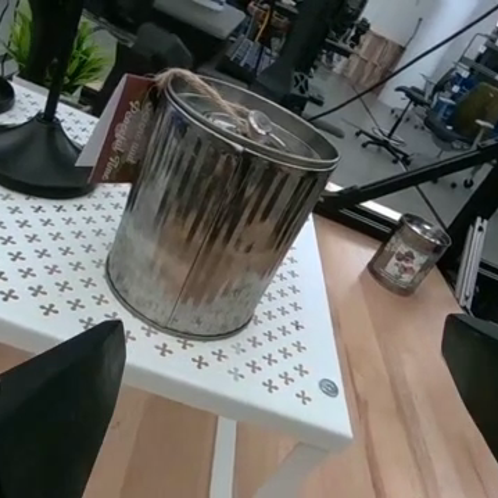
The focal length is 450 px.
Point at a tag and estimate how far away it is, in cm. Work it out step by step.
Position in the image: (114, 150)
Edges: (101, 182), (139, 76)
Apparent span = √((139 − 101)² + (182 − 76)²) = 113 px
Actual span ≈ 4.8 cm
Distance = focal length × actual span / apparent span = 450 × 4.8 / 113 = 19.1 cm
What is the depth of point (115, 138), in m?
0.187
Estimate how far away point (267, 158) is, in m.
0.152
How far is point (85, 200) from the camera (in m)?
0.250
